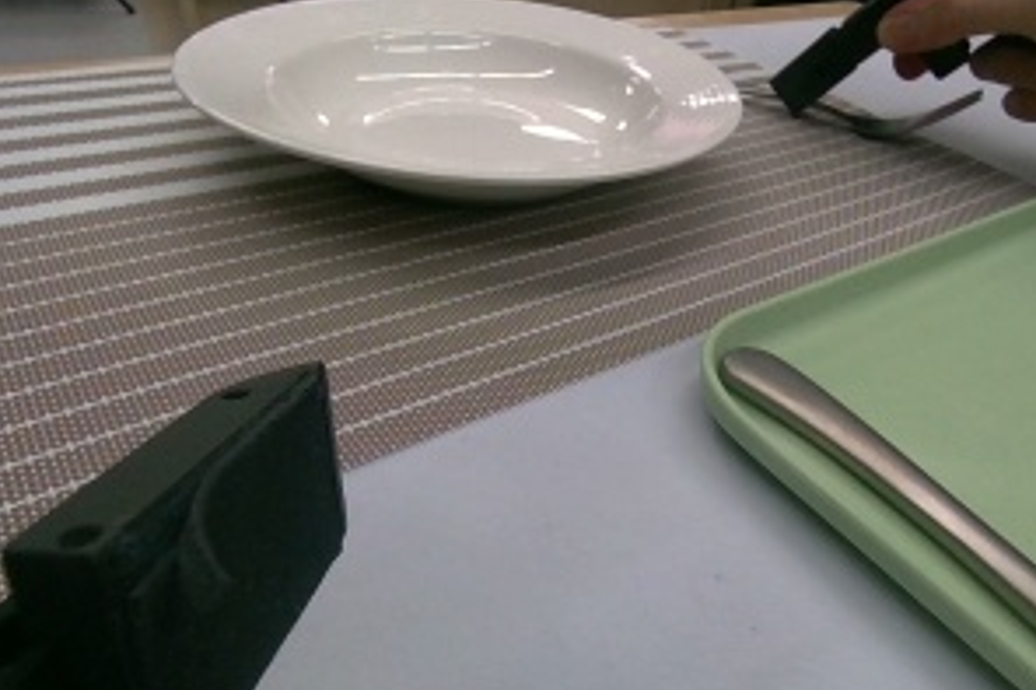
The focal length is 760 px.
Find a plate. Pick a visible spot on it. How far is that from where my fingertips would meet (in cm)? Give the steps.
Where the fingertips would meet: at (694, 429), depth ≈ 11.4 cm
Plate: at (446, 92), depth ≈ 34.2 cm
Forward = object depth − fingertip depth = 34.2 − 11.4 = 22.8 cm
Right of the fingertips ≈ -9.2 cm
Down from the fingertips ≈ -13.7 cm
Distance = √(forward² + right² + down²) = √(22.8² + (-9.2)² + (-13.7)²) = 28.1 cm
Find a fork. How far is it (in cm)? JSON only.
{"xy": [876, 124], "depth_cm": 39.7}
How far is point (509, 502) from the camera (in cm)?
17.4
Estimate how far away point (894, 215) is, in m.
0.320
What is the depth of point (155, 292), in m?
0.218
